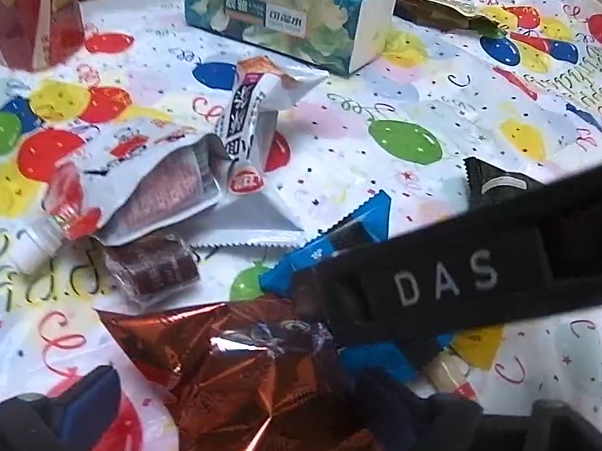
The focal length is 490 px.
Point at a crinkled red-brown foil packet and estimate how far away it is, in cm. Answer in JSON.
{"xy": [269, 430], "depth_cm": 13.2}
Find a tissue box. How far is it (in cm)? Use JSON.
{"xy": [313, 12], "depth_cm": 32.6}
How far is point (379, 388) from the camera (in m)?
0.123
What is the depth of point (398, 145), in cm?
30.2
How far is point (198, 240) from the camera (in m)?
0.229
